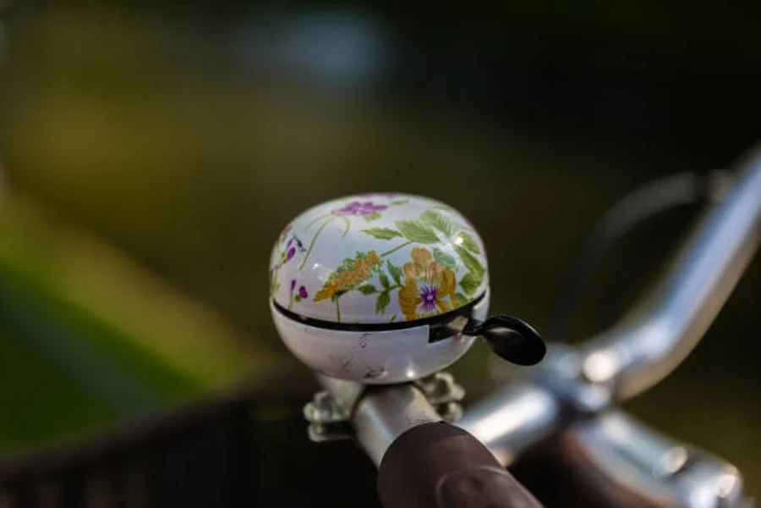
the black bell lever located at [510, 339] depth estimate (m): 0.304
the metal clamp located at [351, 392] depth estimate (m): 0.338
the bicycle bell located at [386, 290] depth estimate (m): 0.302
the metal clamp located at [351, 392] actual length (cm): 4.9
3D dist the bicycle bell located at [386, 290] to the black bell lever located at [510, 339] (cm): 3.5
